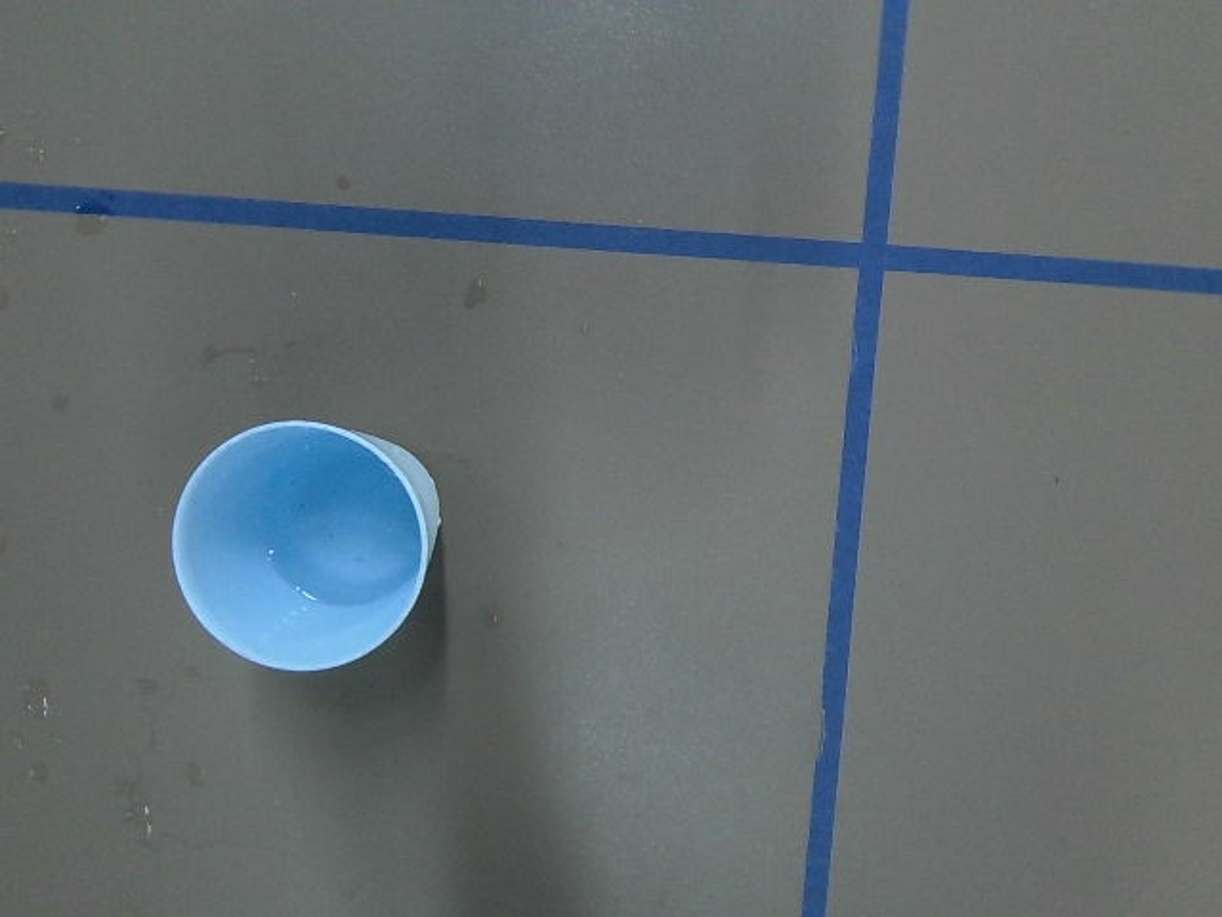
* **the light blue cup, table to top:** 8 cm
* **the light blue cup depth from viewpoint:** 34 cm
